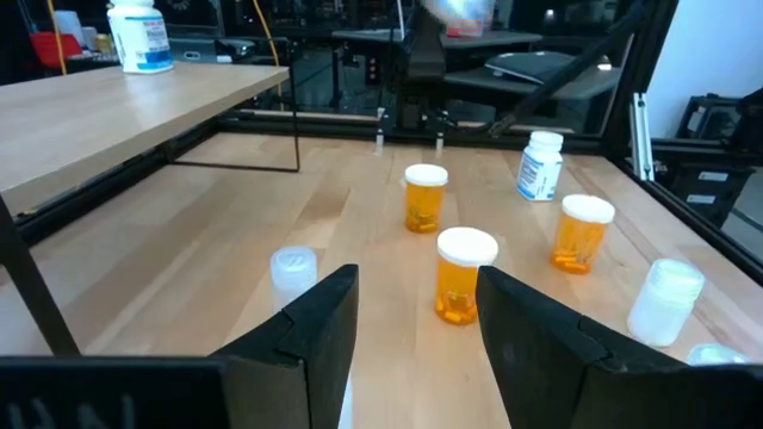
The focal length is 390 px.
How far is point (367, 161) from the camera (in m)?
0.633
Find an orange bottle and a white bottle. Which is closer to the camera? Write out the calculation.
Orange bottle: pixel (587, 210), depth ≈ 35.0 cm
White bottle: pixel (136, 22), depth ≈ 40.1 cm
Comparison: 35.0 < 40.1
Closer: orange bottle
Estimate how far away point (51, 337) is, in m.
0.187
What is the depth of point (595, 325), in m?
0.070
